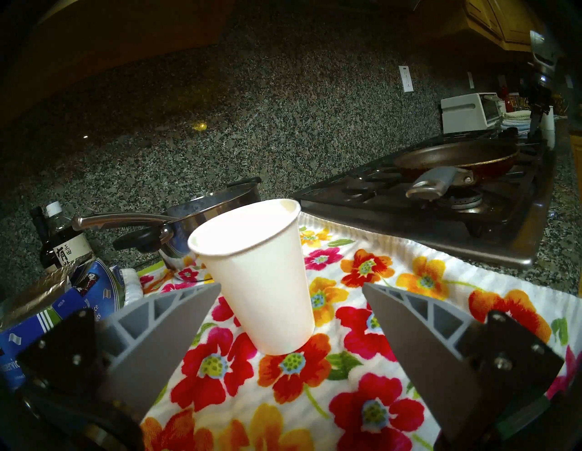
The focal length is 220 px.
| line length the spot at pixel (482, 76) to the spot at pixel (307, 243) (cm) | 196 |
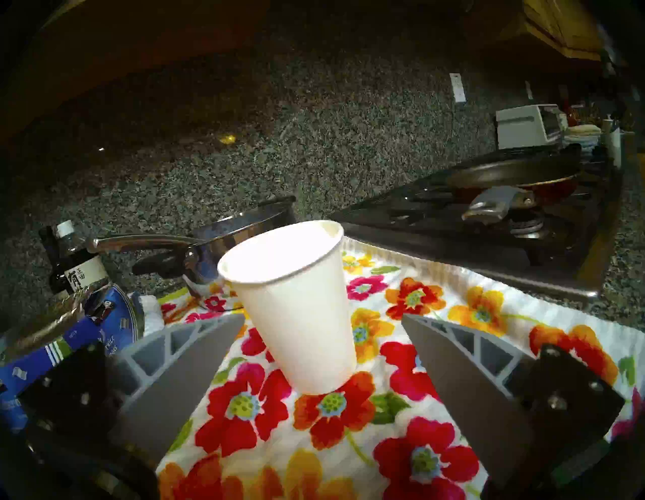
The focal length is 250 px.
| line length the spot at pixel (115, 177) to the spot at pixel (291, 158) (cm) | 38 |
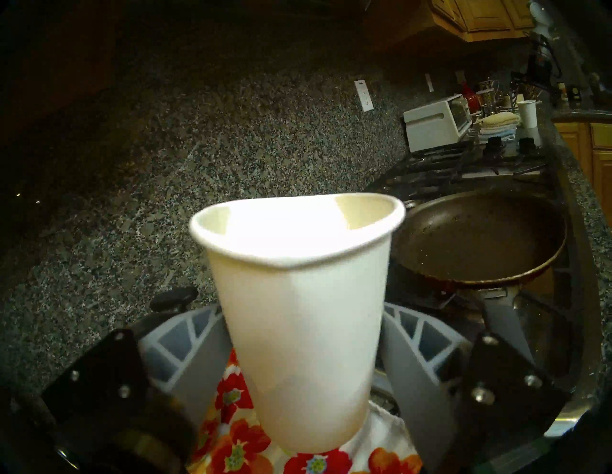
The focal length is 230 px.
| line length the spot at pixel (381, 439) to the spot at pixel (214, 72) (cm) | 64 |
